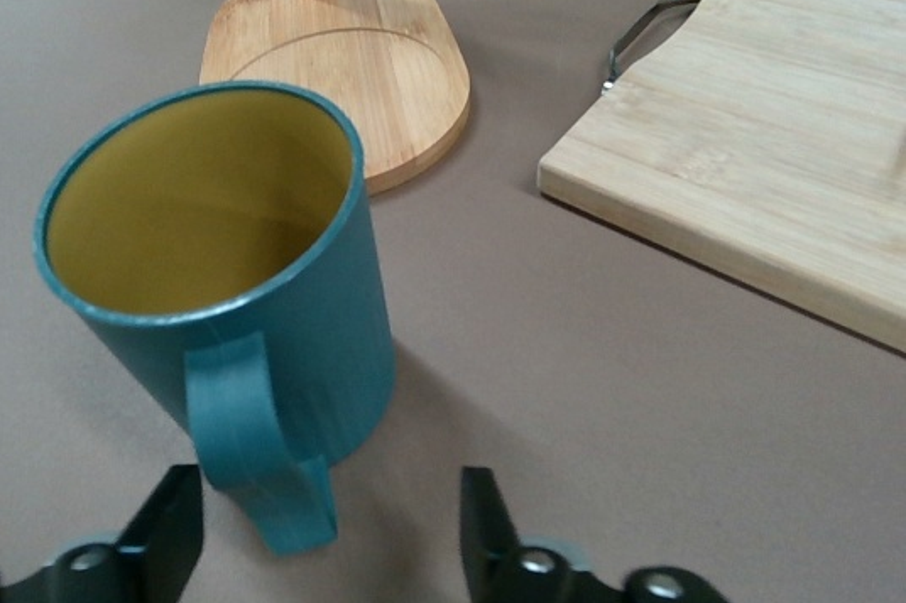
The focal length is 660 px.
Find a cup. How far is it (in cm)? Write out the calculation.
Location: (205, 230)
Edge pixels: (127, 116), (378, 422)
Size in the image = sqrt((378 - 127)**2 + (422 - 116)**2) = 396 px
Actual size ~ 12.0 cm
Distance from the camera = focal length * actual size / size in the image = 660 * 12.0 / 396 = 20.0 cm
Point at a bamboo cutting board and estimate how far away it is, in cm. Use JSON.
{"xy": [746, 147], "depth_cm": 25.2}
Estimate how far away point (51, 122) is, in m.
0.365
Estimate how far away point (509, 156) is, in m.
0.293
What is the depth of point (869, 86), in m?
0.263
